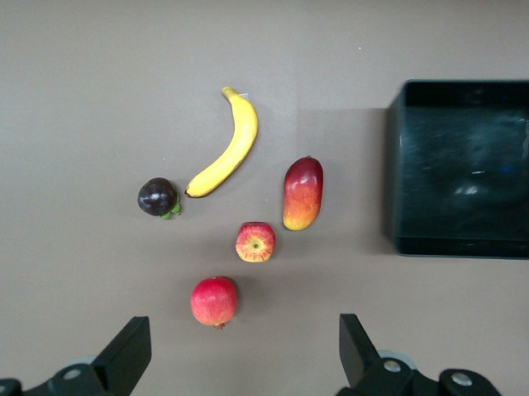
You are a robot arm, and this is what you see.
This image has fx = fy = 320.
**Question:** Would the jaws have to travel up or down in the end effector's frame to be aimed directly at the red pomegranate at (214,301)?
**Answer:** down

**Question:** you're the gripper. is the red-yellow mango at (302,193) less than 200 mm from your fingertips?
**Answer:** no

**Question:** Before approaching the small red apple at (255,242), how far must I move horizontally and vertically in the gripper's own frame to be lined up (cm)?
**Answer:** 0.8 cm to the left, 3.1 cm down

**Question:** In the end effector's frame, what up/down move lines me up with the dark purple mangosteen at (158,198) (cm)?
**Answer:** 3.7 cm up

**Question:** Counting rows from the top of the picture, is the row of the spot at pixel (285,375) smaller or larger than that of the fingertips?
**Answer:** larger

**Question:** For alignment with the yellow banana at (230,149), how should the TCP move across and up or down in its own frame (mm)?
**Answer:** 50 mm to the left, 114 mm up

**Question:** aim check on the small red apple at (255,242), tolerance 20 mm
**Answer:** no

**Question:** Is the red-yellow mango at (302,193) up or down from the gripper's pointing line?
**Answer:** up

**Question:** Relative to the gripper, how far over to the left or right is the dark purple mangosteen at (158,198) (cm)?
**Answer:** 16.1 cm to the left

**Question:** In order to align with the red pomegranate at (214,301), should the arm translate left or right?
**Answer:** left

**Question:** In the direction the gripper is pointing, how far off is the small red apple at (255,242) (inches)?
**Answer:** about 13.3 in

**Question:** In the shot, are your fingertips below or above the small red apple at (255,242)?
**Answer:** below

